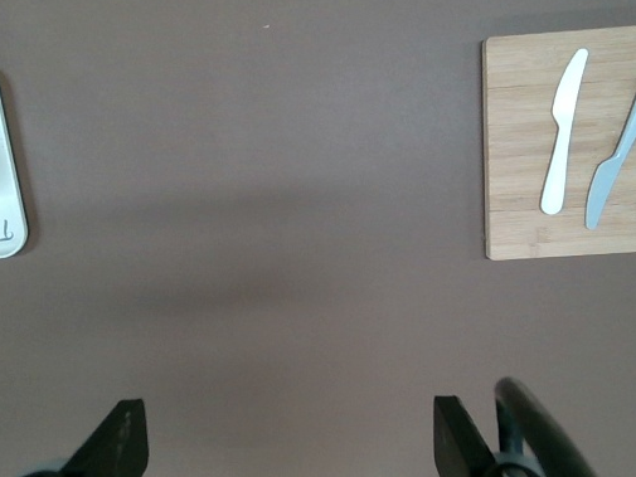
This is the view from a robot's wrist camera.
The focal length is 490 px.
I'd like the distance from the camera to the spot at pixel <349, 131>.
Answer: about 533 mm
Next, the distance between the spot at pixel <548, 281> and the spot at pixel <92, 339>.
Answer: about 542 mm
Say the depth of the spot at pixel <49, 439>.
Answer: about 618 mm
